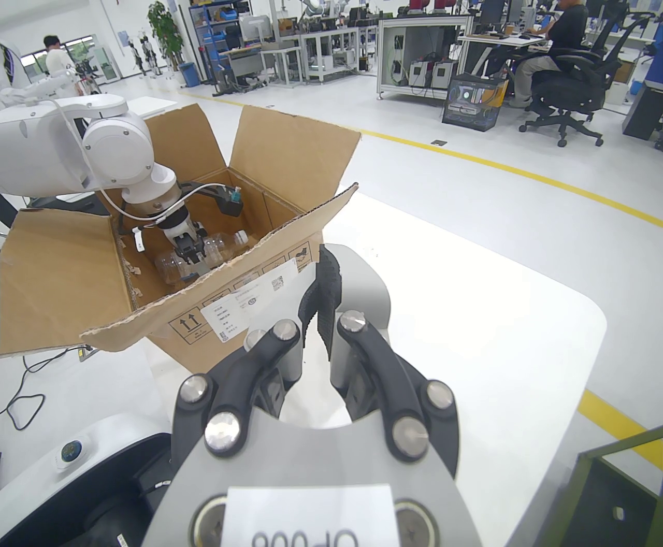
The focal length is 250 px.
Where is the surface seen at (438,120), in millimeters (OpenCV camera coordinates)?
(1245, -1548, 2513)

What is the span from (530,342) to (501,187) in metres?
1.71

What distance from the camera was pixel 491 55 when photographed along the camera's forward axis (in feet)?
6.83

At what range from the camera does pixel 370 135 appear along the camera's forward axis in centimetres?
245.1

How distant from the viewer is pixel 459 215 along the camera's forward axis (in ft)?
4.84

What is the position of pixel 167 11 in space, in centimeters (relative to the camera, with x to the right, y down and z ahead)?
(-301.6, -508.4, 440.9)

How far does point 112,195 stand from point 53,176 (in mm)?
80

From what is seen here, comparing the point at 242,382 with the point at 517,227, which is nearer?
the point at 242,382

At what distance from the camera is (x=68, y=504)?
18.86 inches

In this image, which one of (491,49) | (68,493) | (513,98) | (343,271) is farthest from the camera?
(513,98)

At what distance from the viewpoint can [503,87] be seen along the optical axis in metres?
2.06

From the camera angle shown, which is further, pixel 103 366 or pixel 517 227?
pixel 517 227

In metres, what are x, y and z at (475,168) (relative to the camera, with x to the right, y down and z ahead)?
(1.178, -0.751, 1.808)

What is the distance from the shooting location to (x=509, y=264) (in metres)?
0.44

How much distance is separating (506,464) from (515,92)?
321.9 centimetres

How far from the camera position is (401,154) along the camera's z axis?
209.7 cm

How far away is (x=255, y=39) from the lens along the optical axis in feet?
14.18

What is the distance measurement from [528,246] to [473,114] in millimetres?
1716

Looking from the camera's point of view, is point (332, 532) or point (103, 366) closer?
point (332, 532)

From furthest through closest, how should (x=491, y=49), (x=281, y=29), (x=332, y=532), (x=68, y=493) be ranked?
(x=281, y=29) > (x=491, y=49) > (x=68, y=493) > (x=332, y=532)

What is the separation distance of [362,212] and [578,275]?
1244 mm

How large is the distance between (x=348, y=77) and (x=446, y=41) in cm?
216.3

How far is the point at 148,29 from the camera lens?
4697 millimetres
